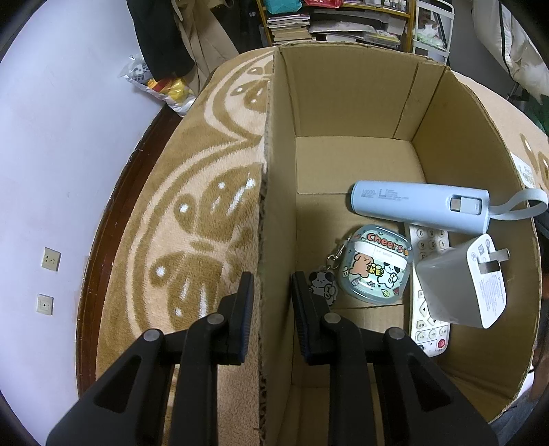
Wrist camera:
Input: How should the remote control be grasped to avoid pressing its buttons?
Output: It should be gripped gently by its side edges, keeping the jaws away from the buttons.
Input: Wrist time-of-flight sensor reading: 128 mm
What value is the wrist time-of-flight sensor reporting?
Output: The wrist time-of-flight sensor is reporting 128 mm.
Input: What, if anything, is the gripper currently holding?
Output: The gripper is not holding anything, as its black jaws are open and empty.
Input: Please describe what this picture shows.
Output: The picture shows an open cardboard box on a brown patterned blanket, containing a white remote control, a small case with cartoon animals, a light blue device with a strap and a grey plug-like object, with black gripper jaws in the foreground.
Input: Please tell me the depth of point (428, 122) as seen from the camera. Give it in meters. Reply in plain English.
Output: Close to 0.143 m.
